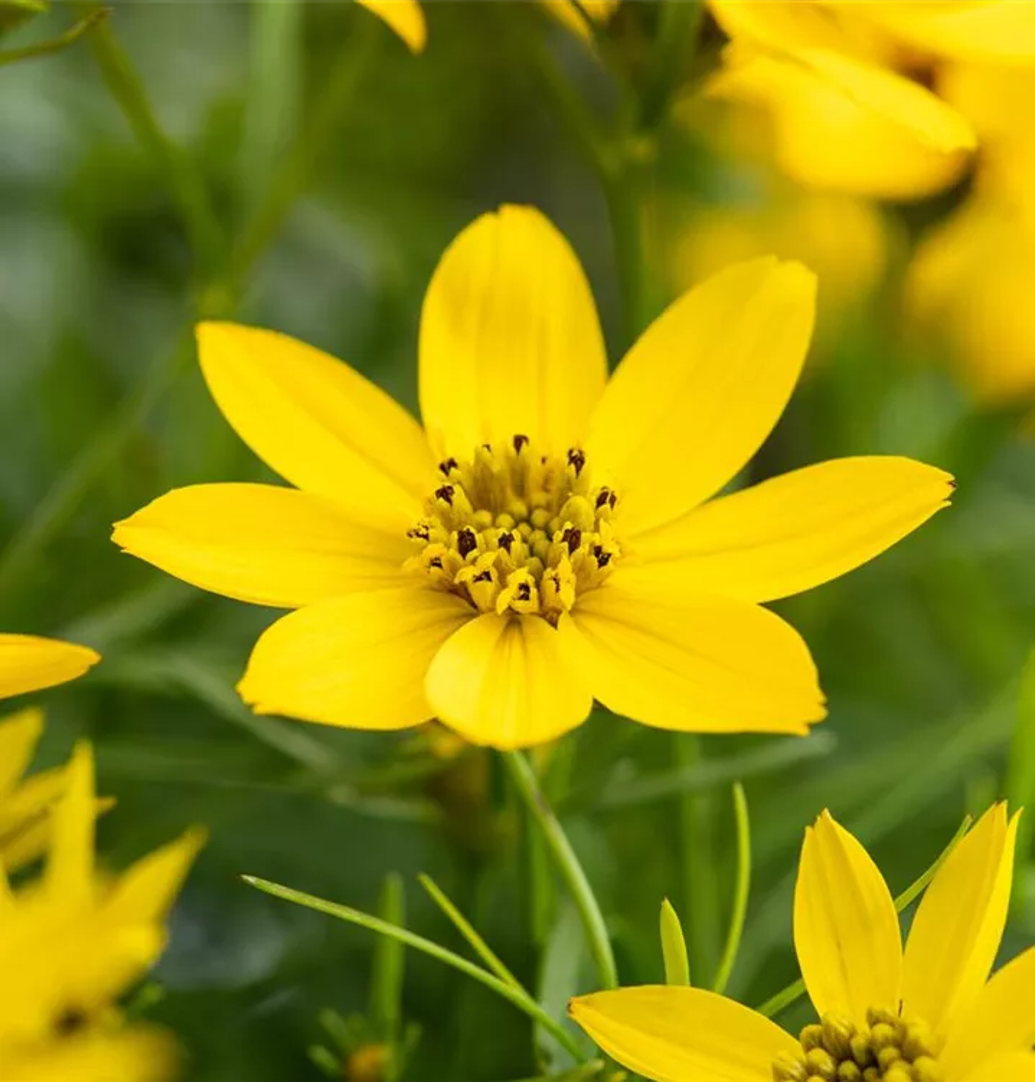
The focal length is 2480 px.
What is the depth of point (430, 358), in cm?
14.2
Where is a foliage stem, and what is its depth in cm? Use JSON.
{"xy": [567, 864], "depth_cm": 12.7}
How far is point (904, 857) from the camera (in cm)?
17.8
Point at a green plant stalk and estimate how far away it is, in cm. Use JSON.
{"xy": [425, 948], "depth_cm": 12.1}
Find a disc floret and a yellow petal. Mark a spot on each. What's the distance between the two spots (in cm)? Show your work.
Disc floret: at (516, 530), depth ≈ 14.3 cm
Yellow petal: at (797, 527), depth ≈ 13.2 cm
Difference across the image ≈ 1.5 cm
Depth difference = 14.3 - 13.2 = 1.1 cm
Straight-line distance = sqrt(difference across the image^2 + depth difference^2) = sqrt(1.5^2 + 1.1^2) = 1.9 cm
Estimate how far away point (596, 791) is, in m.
0.148
